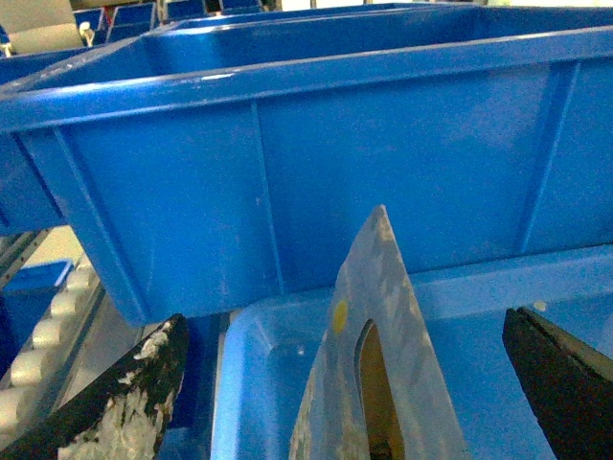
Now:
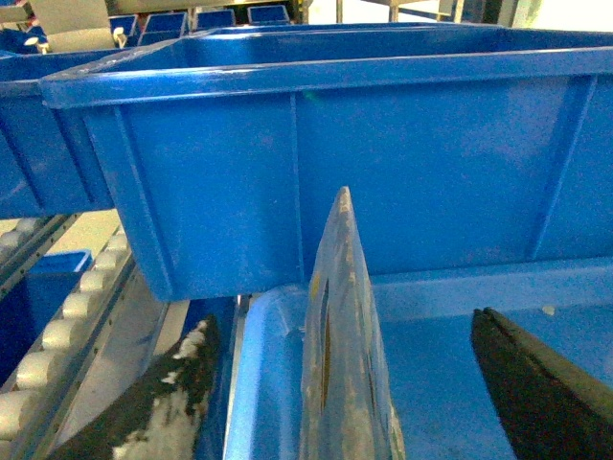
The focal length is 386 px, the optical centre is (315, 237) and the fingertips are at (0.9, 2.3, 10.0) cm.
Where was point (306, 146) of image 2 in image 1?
[275, 153]
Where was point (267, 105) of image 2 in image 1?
[227, 115]
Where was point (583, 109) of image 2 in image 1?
[568, 93]
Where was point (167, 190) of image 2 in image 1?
[126, 210]
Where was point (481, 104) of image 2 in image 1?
[462, 95]
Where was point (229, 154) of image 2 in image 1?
[190, 169]
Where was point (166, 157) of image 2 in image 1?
[121, 177]
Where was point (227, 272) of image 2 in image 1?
[203, 290]
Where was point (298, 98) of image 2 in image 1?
[261, 103]
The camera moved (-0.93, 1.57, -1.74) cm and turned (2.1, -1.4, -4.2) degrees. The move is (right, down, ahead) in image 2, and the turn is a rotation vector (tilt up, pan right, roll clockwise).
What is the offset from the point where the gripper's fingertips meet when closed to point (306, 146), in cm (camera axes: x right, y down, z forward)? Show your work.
In image 1: (275, 153)
Lens distortion: small
With the camera's turn undone = (275, 153) rotated by (-2.1, 1.4, 4.2) degrees = (290, 166)
Disparity in y = 166 - 146 = 20 px
Pixels from centre = 166 - 237 = -71 px
Depth = (focal length * move down - pixels from centre * move ahead) / disparity = (386 * 1.57 - (-71) * (-1.74)) / 20 = (606.02 - 123.54) / 20 = 482.48 / 20 = 24.1 cm
Right of the camera = (x - centre x) * depth / focal length = (306 - 315) * 24.1 / 386 = -0.6 cm
Down from the camera = (y - centre y) * depth / focal length = (146 - 237) * 24.1 / 386 = -5.7 cm
Offset = (right, down, depth) - fingertips = (-0.6, -5.7, 24.1) - (0.9, 2.3, 10.0) = (-1.5, -8.0, 14.1) cm
Would closing now pinch that exact spot? no
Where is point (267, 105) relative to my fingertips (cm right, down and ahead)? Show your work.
In image 1: (227, 115)
Lens distortion: small
With the camera's turn undone = (227, 115) rotated by (-2.1, 1.4, 4.2) degrees = (246, 125)
Disparity in x = 246 - 267 = -21 px
Pixels from centre = 246 - 315 = -69 px
Depth = (focal length * move right - pixels from centre * move ahead) / disparity = (386 * (-0.93) - (-69) * (-1.74)) / (-21) = (-358.98 - 120.06) / (-21) = -479.04 / (-21) = 22.8 cm
Right of the camera = (x - centre x) * depth / focal length = (267 - 315) * 22.8 / 386 = -2.8 cm
Down from the camera = (y - centre y) * depth / focal length = (105 - 237) * 22.8 / 386 = -7.8 cm
Offset = (right, down, depth) - fingertips = (-2.8, -7.8, 22.8) - (0.9, 2.3, 10.0) = (-3.7, -10.1, 12.8) cm
Would closing now pinch that exact spot? no
